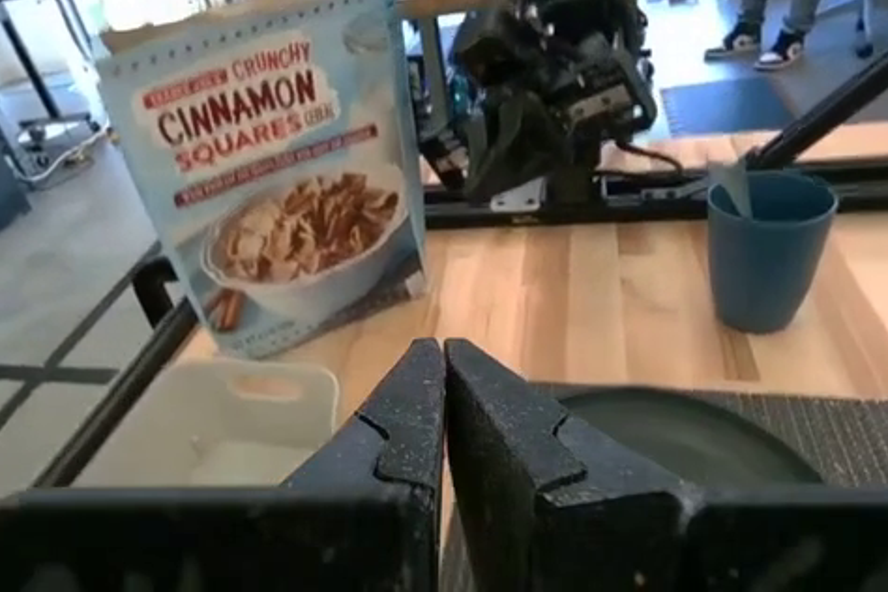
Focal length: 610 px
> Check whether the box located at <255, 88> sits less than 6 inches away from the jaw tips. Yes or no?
No
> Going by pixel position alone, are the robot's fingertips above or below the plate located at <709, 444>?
Above
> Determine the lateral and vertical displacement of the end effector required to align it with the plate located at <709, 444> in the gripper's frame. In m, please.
0.190 metres right, 0.179 metres down
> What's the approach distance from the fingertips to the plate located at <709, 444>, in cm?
21.5 centimetres
